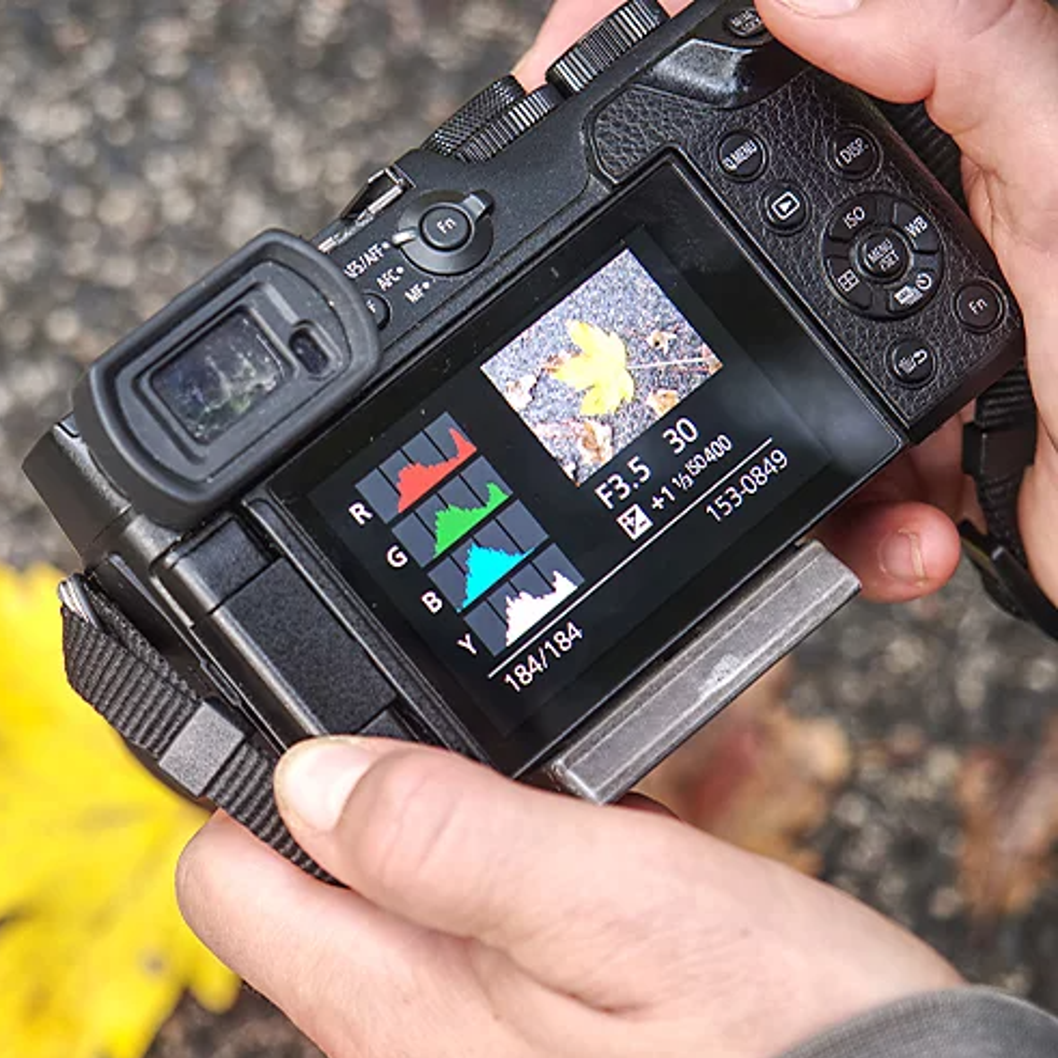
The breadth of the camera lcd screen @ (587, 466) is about 6.7 centimetres.
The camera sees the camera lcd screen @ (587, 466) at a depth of 32.0 centimetres.
